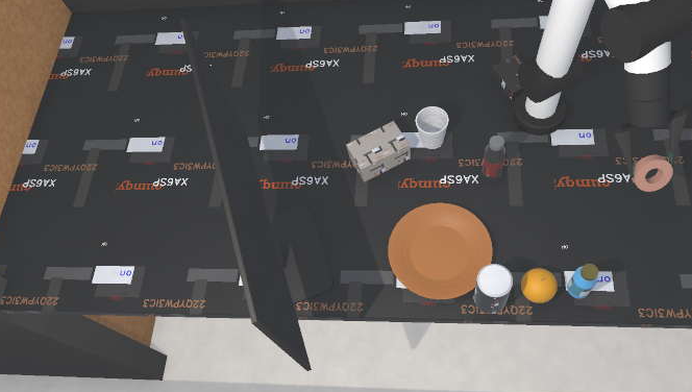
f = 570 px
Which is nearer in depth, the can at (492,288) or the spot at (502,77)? The can at (492,288) is the nearer one.
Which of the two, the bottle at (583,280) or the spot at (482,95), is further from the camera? The spot at (482,95) is further.
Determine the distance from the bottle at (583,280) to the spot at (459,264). ~0.25 meters
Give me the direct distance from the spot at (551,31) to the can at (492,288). approx 0.49 meters
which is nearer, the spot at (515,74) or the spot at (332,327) The spot at (515,74) is closer.
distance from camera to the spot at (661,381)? 1.83 meters or so.
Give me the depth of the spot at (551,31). That's 1.07 meters.
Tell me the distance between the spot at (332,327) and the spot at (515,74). About 1.14 meters, straight-line.
